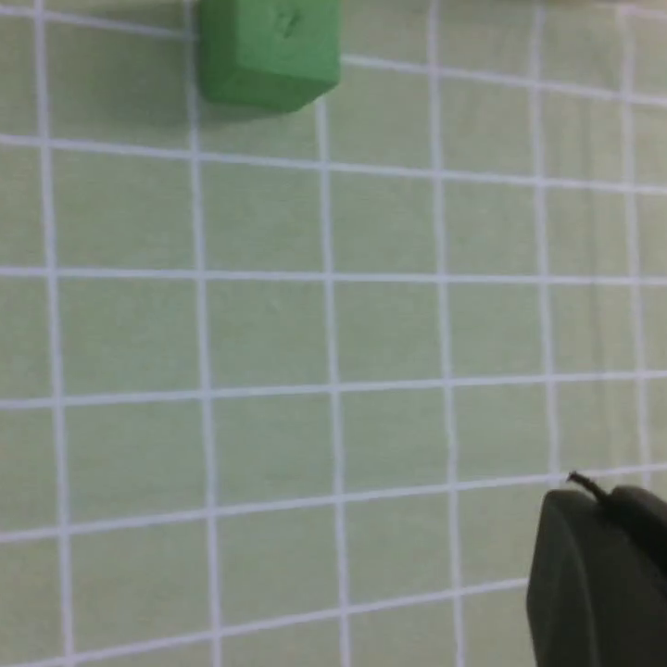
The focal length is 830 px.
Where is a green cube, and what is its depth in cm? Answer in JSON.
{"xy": [270, 52], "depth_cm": 25.7}
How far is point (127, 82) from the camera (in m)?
0.278
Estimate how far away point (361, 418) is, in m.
0.311
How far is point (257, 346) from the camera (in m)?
0.295
